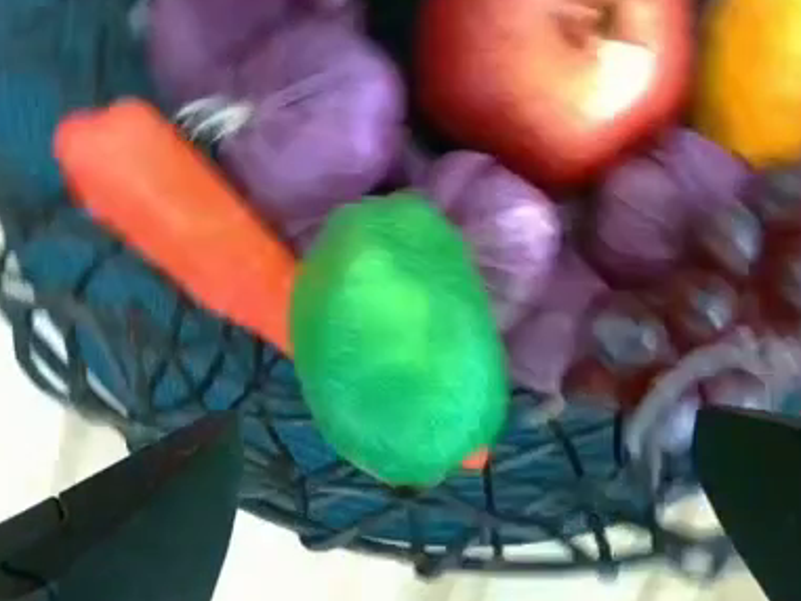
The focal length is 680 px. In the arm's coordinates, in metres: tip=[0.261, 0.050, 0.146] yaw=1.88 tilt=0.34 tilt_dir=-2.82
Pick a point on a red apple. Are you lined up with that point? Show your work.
Red apple: at (556, 15)
Going straight down, the gripper lands at: (436, 357)
Offset right in the image ≈ 0.025 m
Offset up in the image ≈ 0.091 m
Image right, in the arm's axes = (cos(yaw), sin(yaw)) = (cos(1.88), sin(1.88)) = (-0.304, 0.953)
Image up, in the arm's axes = (-sin(yaw), cos(yaw)) = (-0.953, -0.304)
Move = offset right × image right + offset up × image up = 0.025 × (-0.304, 0.953) + 0.091 × (-0.953, -0.304) = (-0.094, -0.004) m
Goal = tip + move = (0.261, 0.050) + (-0.094, -0.004) = (0.167, 0.046) m
Length of the move = √((-0.094)² + (-0.004)²) = 0.094 m
Lined up (within 0.02 m)? 0.094 ≥ 0.02, so no
